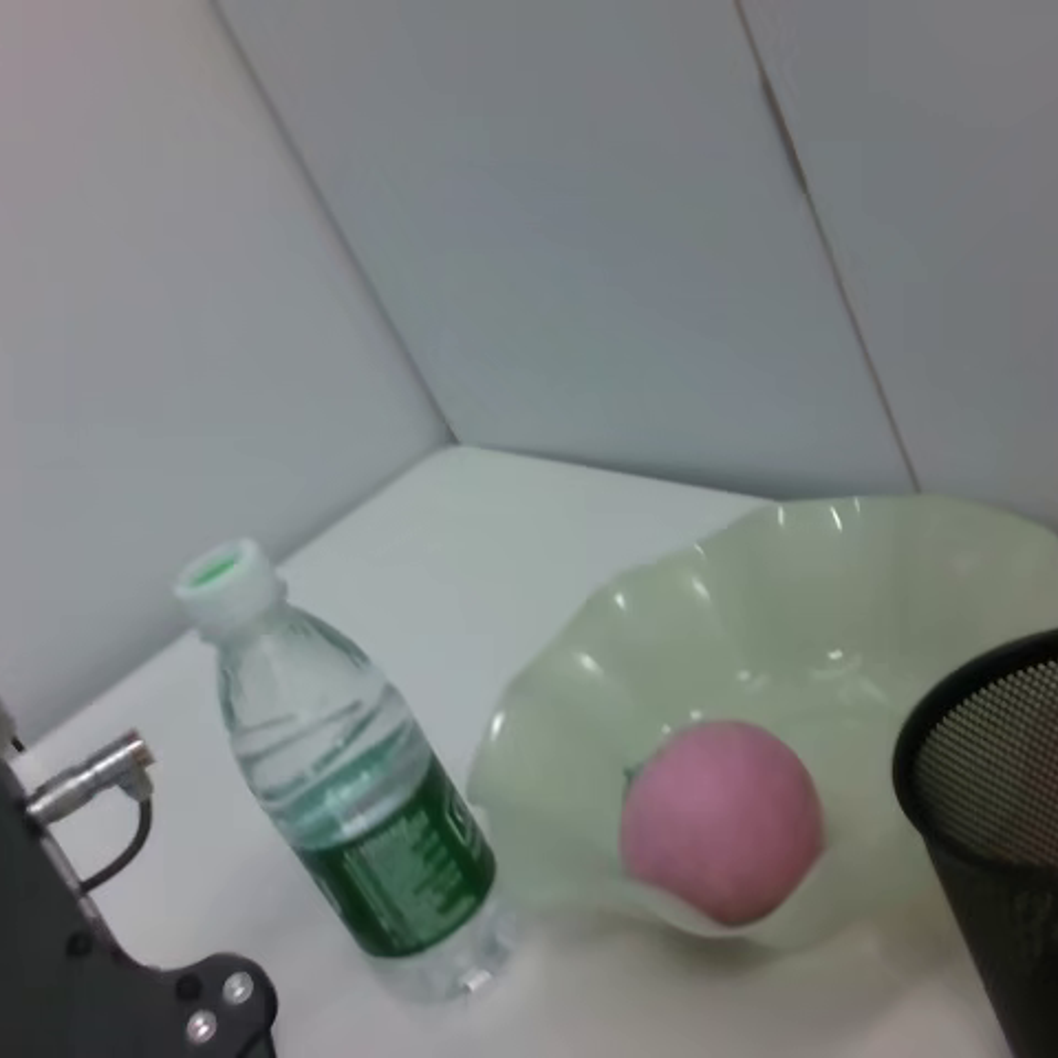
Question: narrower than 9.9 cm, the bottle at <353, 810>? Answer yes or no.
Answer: yes

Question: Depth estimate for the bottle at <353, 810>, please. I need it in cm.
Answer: 43.9 cm

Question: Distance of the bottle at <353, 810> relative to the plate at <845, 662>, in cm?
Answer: 20.4 cm

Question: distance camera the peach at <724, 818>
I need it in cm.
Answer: 41.4 cm

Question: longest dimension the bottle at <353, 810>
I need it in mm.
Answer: 182 mm

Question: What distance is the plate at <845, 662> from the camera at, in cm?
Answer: 51.7 cm

